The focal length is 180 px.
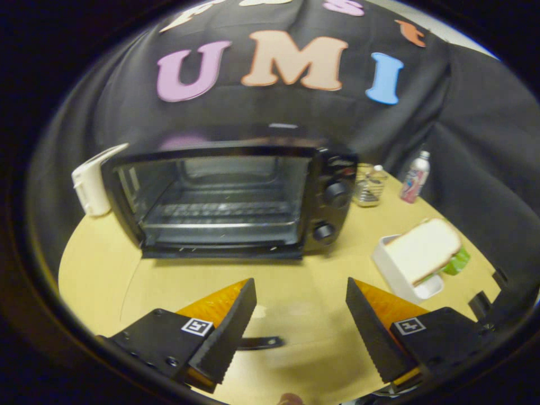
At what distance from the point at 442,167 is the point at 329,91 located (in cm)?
75.4

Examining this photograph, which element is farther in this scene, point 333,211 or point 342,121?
point 342,121

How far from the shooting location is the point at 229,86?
513 millimetres

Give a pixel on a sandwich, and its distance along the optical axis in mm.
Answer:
[423, 249], 204 mm

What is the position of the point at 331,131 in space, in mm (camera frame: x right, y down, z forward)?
(235, -335, 665)

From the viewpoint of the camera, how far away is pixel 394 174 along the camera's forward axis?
82.4 cm

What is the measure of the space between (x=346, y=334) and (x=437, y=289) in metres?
0.171

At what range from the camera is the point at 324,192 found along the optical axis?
0.730 feet

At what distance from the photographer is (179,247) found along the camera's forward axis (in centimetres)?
24.5

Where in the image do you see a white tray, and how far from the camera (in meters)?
[391,273], 0.221 meters

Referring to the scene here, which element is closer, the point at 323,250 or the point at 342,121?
the point at 323,250

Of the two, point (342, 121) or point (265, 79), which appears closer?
point (265, 79)

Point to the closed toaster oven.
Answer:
[228,197]

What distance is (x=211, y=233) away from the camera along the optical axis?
0.268m

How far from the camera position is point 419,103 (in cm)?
54.7

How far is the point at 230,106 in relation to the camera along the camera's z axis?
0.563 m

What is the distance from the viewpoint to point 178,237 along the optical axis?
0.854ft

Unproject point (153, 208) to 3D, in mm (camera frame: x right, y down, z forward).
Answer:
(-197, 8, 263)

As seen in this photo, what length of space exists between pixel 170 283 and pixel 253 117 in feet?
2.033

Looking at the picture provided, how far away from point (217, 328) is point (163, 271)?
0.245m
